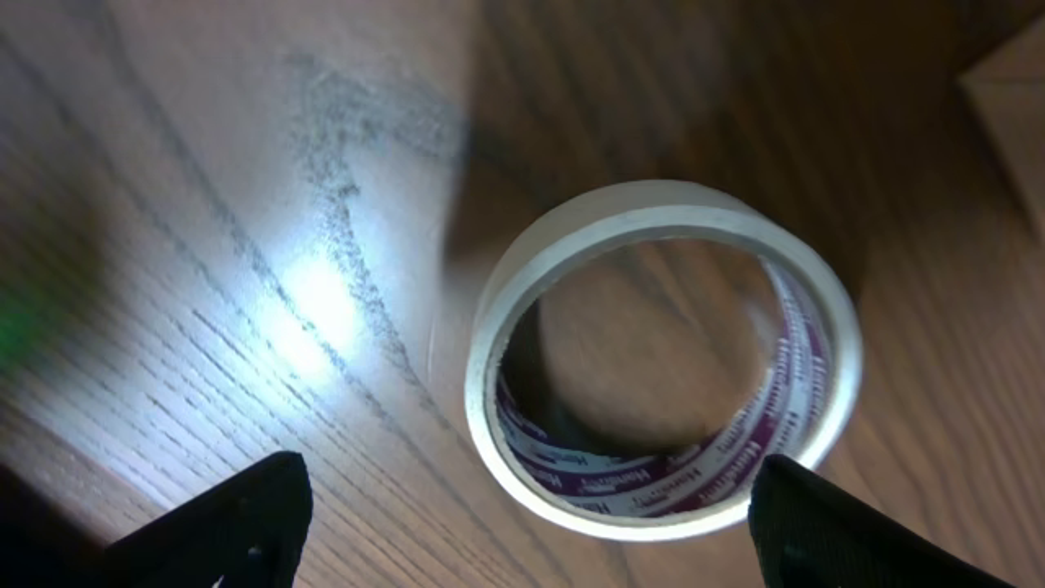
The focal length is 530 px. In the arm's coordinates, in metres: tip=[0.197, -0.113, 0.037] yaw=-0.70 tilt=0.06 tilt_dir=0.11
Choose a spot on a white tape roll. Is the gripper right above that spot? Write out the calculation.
White tape roll: at (670, 497)
Where the gripper would land: (514, 346)
Offset right in the picture ≈ 0.041 m
Offset up in the picture ≈ -0.036 m
Picture right, in the arm's axes = (cos(yaw), sin(yaw)) = (cos(-0.70), sin(-0.70)) = (0.765, -0.644)
Picture up, in the arm's axes = (-sin(yaw), cos(yaw)) = (0.644, 0.765)
Move = offset right × picture right + offset up × picture up = 0.041 × (0.765, -0.644) + (-0.036) × (0.644, 0.765) = (0.008, -0.054) m
Goal = tip + move = (0.197, -0.113) + (0.008, -0.054) = (0.205, -0.167) m
Length of the move = √(0.008² + (-0.054)²) = 0.055 m
Lined up (within 0.02 m)? 0.055 ≥ 0.02, so no
